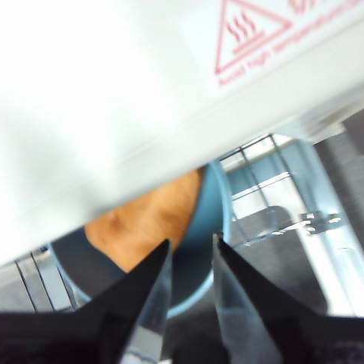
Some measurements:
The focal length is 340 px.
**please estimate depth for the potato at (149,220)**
Roughly 17.7 cm.

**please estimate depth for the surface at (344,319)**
Roughly 5.8 cm.

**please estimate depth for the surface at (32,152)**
Roughly 12.5 cm.

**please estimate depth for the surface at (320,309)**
Roughly 28.1 cm.

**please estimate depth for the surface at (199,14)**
Roughly 9.1 cm.

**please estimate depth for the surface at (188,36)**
Roughly 9.3 cm.

